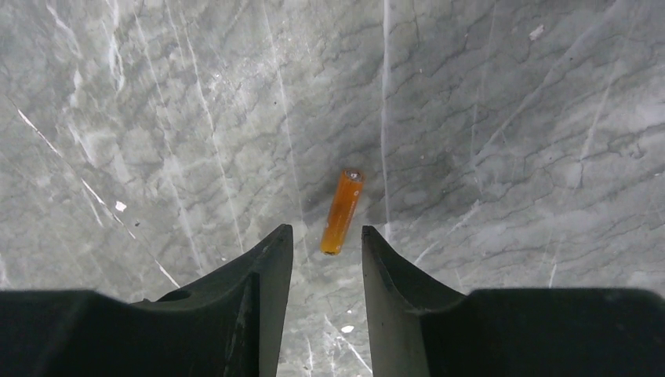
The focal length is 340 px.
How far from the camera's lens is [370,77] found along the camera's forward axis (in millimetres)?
125

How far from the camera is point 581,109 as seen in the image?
0.391 ft

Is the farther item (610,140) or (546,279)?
(546,279)

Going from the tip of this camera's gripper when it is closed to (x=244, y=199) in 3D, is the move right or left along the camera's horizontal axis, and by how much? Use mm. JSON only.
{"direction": "left", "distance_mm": 40}

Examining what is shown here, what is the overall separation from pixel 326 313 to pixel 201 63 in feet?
0.474

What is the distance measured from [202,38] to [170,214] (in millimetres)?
92

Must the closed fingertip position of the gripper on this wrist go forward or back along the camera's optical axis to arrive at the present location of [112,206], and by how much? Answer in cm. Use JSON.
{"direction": "forward", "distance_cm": 3.1}

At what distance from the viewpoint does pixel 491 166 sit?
135 millimetres

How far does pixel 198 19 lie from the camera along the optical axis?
12.4 centimetres

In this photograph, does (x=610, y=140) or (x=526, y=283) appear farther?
(x=526, y=283)

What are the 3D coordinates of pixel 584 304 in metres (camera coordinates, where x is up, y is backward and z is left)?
(-0.011, -0.032, -0.024)

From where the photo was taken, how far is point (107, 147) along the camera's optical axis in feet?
0.528

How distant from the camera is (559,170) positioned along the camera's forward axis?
13.2cm

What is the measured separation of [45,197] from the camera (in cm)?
18.5

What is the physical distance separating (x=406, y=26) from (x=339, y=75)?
29 mm

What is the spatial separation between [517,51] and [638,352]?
108 mm

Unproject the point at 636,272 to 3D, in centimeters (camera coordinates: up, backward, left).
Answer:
(-3.8, -14.9, -13.2)

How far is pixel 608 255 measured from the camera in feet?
0.482

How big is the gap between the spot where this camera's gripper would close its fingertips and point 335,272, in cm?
3.9

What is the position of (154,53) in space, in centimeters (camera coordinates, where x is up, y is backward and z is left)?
(5.3, -13.4, 7.3)

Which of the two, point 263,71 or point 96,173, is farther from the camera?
point 96,173

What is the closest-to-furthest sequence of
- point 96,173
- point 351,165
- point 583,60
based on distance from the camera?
point 583,60
point 351,165
point 96,173

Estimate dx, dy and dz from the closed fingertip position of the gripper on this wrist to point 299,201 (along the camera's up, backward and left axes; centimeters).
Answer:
(1.2, -0.9, 1.2)

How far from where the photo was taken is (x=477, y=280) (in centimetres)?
16.6

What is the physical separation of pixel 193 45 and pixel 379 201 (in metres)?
0.098

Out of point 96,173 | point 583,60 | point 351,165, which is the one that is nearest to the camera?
point 583,60

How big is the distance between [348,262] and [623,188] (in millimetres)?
120
